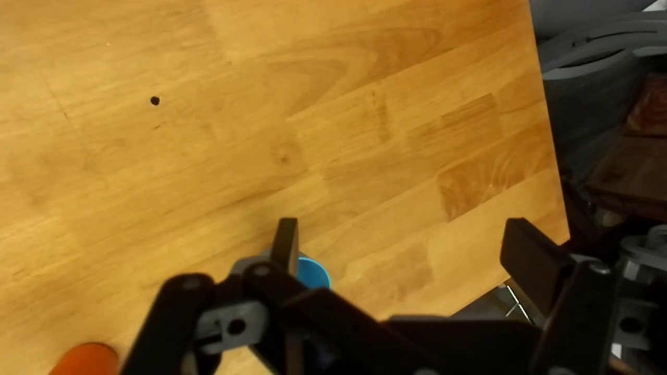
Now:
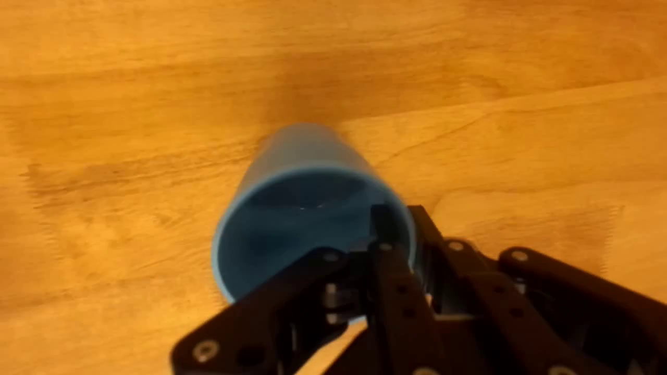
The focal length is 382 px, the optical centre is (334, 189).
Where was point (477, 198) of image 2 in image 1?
[368, 260]
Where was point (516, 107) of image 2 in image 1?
[370, 218]
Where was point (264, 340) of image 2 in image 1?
on the gripper
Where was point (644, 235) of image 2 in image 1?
[449, 249]
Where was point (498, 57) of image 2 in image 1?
[355, 201]
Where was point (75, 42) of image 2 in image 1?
[176, 260]
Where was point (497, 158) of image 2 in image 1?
[370, 241]
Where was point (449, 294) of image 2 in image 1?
on the gripper
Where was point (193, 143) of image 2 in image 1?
hidden
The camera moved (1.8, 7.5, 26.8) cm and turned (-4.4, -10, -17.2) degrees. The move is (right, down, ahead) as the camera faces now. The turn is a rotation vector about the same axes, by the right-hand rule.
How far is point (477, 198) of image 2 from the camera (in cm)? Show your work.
Same point in image 1: (368, 260)
Lens distortion: small
Corrected for the turn = (368, 260) rotated by (4.4, 10, 17.2) degrees = (416, 249)
Shift in x = 416 − 477 = -61 px
Pixels from centre = 416 − 334 = 82 px
Depth = (focal length × move right − pixels from centre × move ahead) / shift = (382 × 1.8 − 82 × 26.8) / (-61) = (687.6 − 2197.6) / (-61) = -1510 / (-61) = 24.8 cm
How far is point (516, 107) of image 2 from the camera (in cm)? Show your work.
Same point in image 1: (370, 218)
Lens distortion: small
Corrected for the turn = (370, 218) rotated by (4.4, 10, 17.2) degrees = (432, 209)
Shift in y = 209 − 107 = 102 px
Pixels from centre = 209 − 189 = 20 px
Depth = (focal length × move down − pixels from centre × move ahead) / shift = (382 × 7.5 − 20 × 26.8) / 102 = (2865 − 536) / 102 = 2329 / 102 = 22.8 cm
